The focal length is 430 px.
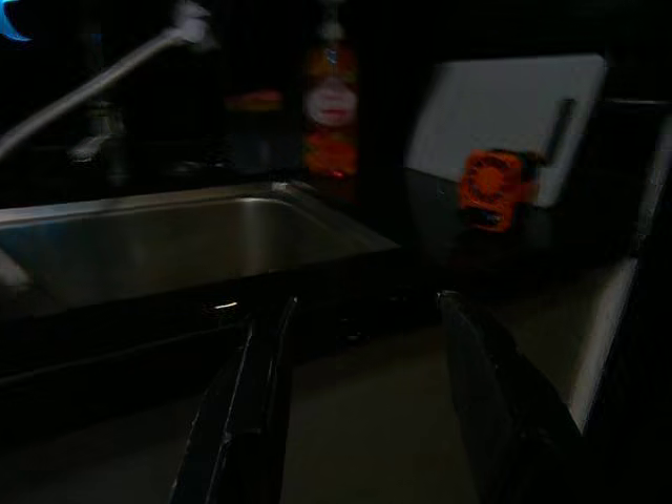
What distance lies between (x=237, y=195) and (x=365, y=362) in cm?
42.3

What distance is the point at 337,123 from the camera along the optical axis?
0.696 meters

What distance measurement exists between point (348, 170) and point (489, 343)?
65.8 centimetres

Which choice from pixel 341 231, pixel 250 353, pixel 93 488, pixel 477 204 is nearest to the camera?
pixel 250 353

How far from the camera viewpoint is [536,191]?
0.483m

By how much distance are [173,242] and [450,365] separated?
657mm

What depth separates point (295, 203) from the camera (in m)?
0.682

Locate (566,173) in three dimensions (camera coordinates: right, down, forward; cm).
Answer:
(30.2, -9.1, 55.4)

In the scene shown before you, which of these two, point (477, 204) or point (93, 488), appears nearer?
point (93, 488)

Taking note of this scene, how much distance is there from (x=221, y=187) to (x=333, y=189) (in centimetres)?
19.6

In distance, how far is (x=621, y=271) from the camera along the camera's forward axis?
537mm

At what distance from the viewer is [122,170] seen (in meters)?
0.675

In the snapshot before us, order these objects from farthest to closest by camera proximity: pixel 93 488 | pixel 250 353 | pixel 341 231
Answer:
1. pixel 341 231
2. pixel 93 488
3. pixel 250 353

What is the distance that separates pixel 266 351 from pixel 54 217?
65.7cm

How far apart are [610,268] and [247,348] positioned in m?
0.584

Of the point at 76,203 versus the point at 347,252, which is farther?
the point at 76,203

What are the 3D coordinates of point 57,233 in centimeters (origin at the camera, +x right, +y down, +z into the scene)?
(-39.7, -1.4, 60.7)

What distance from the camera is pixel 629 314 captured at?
542 mm

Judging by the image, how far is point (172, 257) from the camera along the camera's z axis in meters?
0.697

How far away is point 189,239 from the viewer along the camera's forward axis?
0.699m

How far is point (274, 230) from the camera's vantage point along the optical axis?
0.694 metres

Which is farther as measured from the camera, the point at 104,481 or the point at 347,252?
the point at 347,252

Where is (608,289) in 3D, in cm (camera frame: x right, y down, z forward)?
(35.5, 5.9, 55.0)
